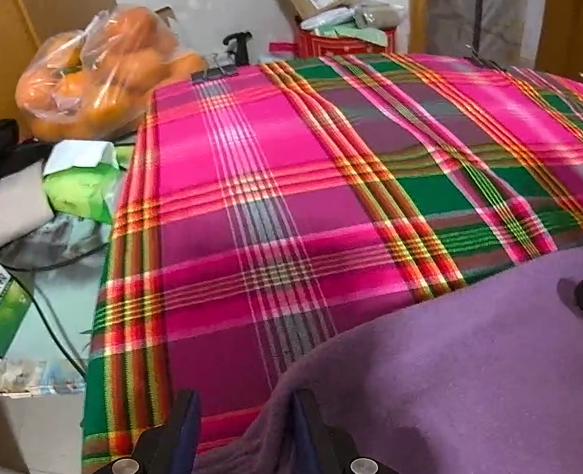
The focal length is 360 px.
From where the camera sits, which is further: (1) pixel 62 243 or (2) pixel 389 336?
(1) pixel 62 243

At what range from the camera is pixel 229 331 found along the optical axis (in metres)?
0.146

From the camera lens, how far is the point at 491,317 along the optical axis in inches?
5.19

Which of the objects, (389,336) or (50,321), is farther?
(50,321)

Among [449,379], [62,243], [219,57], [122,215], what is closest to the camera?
[449,379]

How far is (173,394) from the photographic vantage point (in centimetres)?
12.7

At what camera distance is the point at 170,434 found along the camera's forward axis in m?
0.079

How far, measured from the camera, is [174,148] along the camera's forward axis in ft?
0.826

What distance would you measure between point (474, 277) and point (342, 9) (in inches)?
38.59

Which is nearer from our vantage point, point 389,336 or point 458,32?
point 389,336

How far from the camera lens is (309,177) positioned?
0.702 ft

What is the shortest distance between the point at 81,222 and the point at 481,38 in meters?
1.742

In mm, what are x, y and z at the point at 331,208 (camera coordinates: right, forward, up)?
(22, 195, 16)

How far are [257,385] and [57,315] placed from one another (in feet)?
0.926

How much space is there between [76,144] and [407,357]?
1.291 feet

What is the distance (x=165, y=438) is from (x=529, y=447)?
0.413 ft

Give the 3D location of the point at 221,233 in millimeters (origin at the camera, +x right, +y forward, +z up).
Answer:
(-36, 186, 2)

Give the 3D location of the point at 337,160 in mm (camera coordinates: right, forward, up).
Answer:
(30, 224, 49)

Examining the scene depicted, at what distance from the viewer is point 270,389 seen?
0.128 metres

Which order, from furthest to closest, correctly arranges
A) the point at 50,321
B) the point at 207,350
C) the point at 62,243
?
the point at 62,243, the point at 50,321, the point at 207,350

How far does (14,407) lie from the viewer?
742 millimetres

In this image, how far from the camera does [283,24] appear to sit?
105.4 centimetres

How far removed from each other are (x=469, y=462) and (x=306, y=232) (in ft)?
0.426
